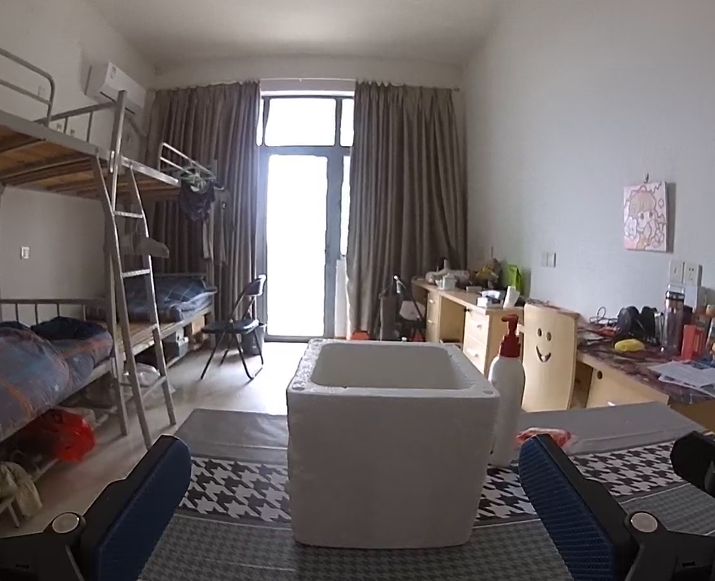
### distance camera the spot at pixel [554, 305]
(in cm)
226.7cm

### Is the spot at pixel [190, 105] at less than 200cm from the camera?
no

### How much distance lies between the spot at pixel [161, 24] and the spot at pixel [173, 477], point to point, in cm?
413.1cm

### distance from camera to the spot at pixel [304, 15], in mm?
2974mm

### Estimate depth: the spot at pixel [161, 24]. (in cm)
278.8cm

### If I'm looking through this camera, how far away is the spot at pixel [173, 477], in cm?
9.0cm

